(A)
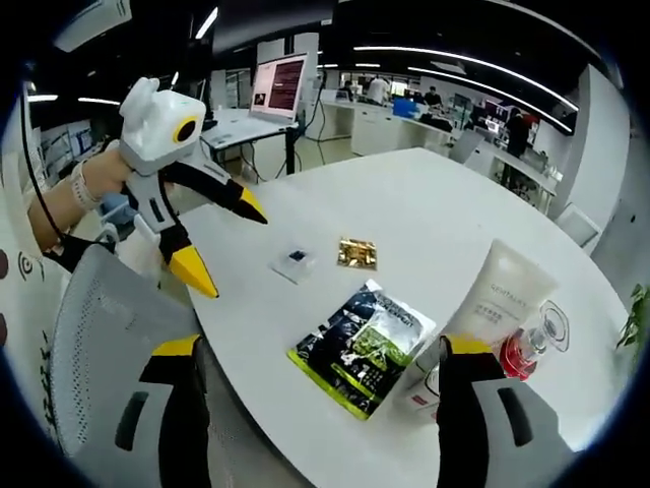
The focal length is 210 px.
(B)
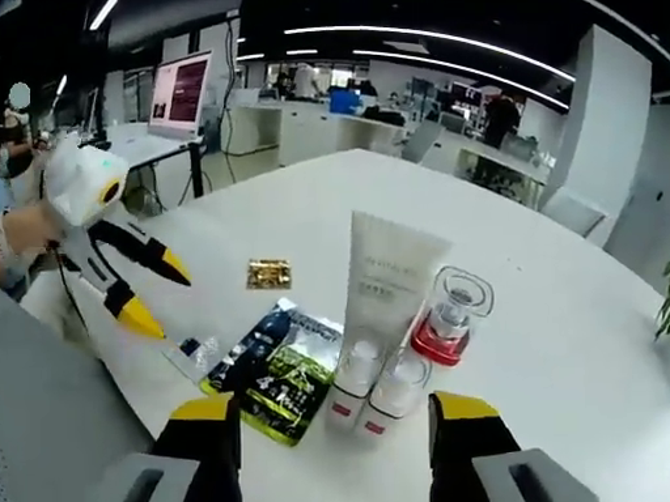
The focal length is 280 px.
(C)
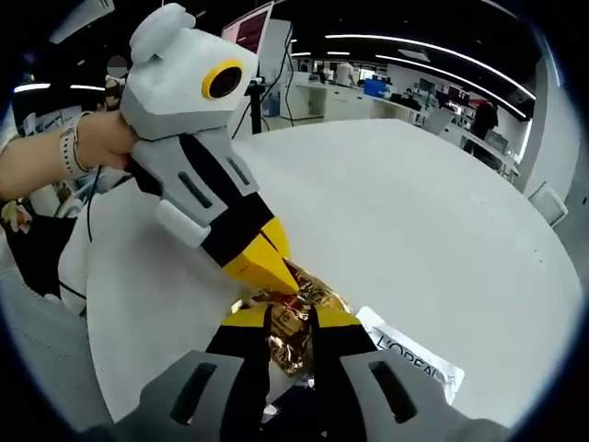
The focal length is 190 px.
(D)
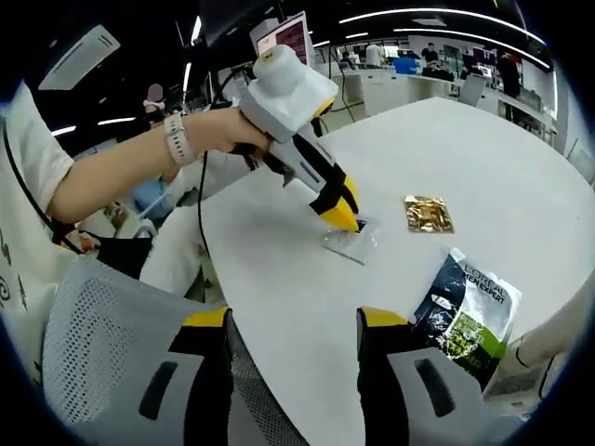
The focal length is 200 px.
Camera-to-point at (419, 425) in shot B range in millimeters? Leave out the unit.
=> 225
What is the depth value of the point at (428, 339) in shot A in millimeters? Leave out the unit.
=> 234
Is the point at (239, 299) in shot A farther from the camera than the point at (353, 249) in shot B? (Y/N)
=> Y
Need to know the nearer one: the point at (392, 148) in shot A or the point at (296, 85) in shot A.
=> point at (296, 85) in shot A
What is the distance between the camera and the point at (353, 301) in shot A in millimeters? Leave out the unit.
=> 281
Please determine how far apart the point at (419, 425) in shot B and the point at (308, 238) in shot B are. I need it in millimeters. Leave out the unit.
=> 358
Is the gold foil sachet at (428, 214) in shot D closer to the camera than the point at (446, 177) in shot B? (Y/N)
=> Y
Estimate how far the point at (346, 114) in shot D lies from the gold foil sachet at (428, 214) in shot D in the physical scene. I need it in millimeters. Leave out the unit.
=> 3221
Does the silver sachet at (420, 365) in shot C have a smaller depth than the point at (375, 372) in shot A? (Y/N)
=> Y
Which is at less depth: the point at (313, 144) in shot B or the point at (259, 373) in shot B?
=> point at (259, 373) in shot B
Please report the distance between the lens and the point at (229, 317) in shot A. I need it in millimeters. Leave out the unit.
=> 255
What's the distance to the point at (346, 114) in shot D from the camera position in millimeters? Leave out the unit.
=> 2808
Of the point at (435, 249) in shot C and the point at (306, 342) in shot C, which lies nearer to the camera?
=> point at (306, 342) in shot C
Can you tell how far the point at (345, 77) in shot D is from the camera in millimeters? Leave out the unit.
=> 2649
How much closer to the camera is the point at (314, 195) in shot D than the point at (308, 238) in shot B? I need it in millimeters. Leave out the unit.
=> 305
